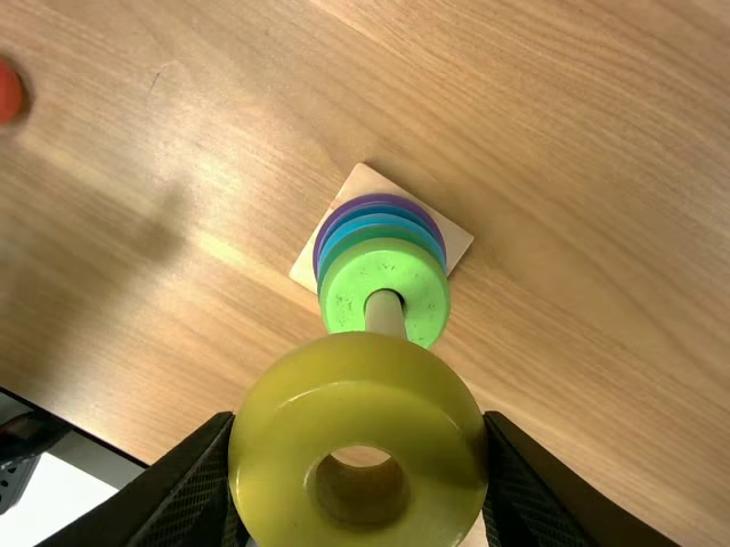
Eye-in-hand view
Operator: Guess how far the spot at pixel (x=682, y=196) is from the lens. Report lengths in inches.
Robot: 10.9
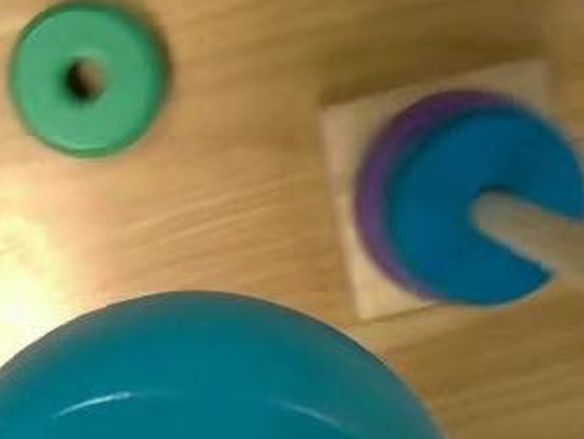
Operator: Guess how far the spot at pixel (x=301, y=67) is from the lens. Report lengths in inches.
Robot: 11.8
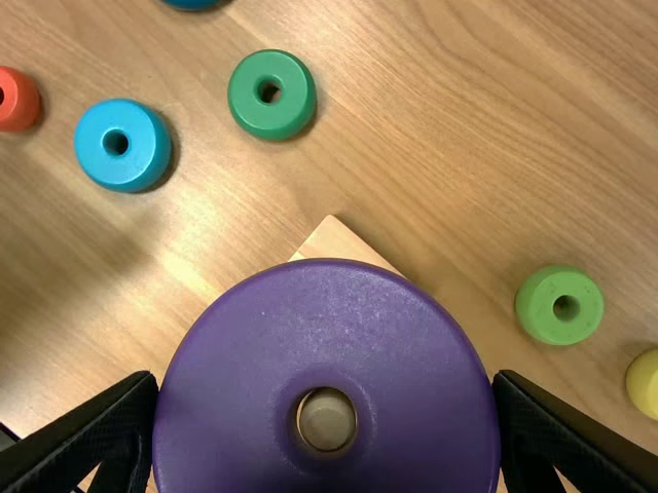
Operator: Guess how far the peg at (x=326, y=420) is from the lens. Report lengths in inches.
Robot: 3.5
